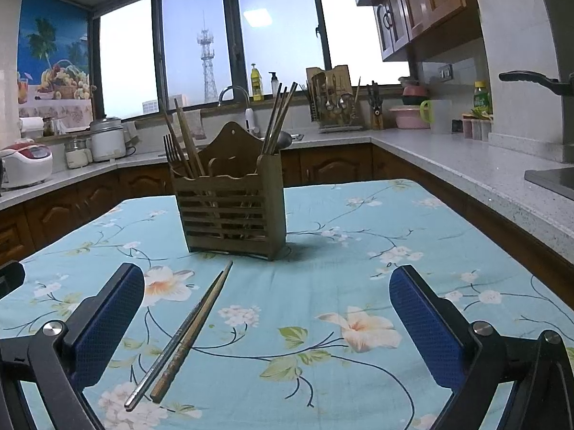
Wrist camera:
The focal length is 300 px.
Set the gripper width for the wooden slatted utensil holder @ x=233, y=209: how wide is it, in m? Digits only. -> 0.158
